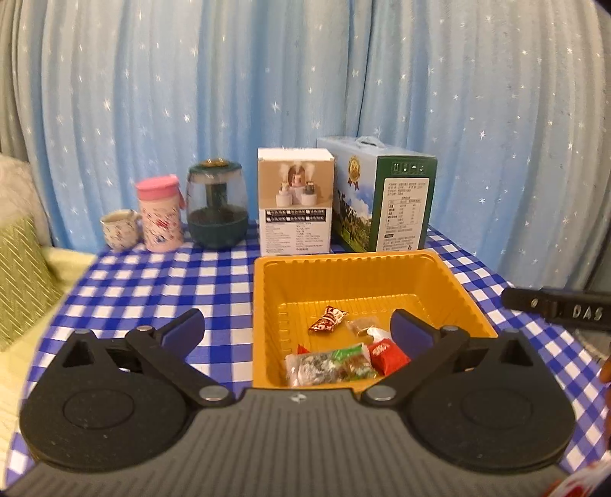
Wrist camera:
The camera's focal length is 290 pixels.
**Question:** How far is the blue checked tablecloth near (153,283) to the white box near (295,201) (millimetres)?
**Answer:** ~287 millimetres.

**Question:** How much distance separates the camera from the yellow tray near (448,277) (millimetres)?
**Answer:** ~357 millimetres.

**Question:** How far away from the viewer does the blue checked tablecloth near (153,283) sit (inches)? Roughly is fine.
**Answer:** ~17 inches.

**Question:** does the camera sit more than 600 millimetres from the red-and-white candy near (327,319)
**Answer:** No.

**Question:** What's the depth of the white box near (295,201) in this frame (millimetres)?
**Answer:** ~501 millimetres.

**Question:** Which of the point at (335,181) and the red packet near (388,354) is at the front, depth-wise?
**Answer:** The red packet near (388,354).

